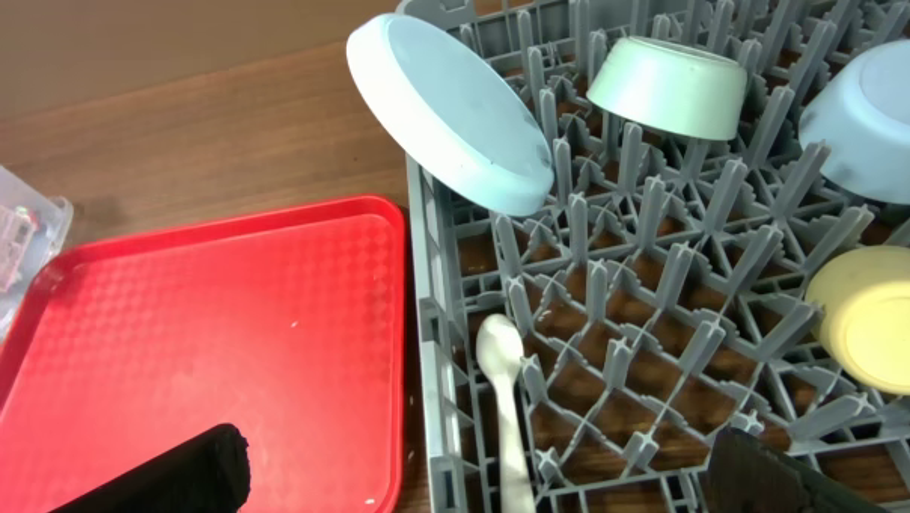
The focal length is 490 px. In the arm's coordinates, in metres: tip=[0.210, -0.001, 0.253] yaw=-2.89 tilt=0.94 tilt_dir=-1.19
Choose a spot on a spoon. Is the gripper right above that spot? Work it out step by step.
Spoon: pixel (497, 340)
Going straight down, the gripper lands at: (545, 512)
Gap right in the picture ≈ -0.025 m
Gap up in the picture ≈ 0.110 m
Picture right, in the arm's axes = (cos(yaw), sin(yaw)) = (cos(-2.89), sin(-2.89)) = (-0.969, -0.249)
Picture up, in the arm's axes = (-sin(yaw), cos(yaw)) = (0.249, -0.969)
Move = gap right × picture right + gap up × picture up = -0.025 × (-0.969, -0.249) + 0.110 × (0.249, -0.969) = (0.052, -0.100) m
New position = tip + move = (0.210, -0.001) + (0.052, -0.100) = (0.262, -0.101) m
Length of the move = √(0.052² + (-0.100)²) = 0.113 m
Lined up (within 0.02 m)? 0.113 ≥ 0.02, so no
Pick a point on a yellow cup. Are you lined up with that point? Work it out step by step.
Yellow cup: pixel (889, 294)
Going straight down, the gripper lands at: (545, 512)
Gap right in the picture ≈ 0.178 m
Gap up in the picture ≈ 0.090 m
Picture right, in the arm's axes = (cos(yaw), sin(yaw)) = (cos(-2.89), sin(-2.89)) = (-0.969, -0.249)
Picture up, in the arm's axes = (-sin(yaw), cos(yaw)) = (0.249, -0.969)
Move = gap right × picture right + gap up × picture up = 0.178 × (-0.969, -0.249) + 0.090 × (0.249, -0.969) = (-0.150, -0.132) m
New position = tip + move = (0.210, -0.001) + (-0.150, -0.132) = (0.060, -0.133) m
Length of the move = √((-0.150)² + (-0.132)²) = 0.200 m
Lined up (within 0.02 m)? 0.200 ≥ 0.02, so no
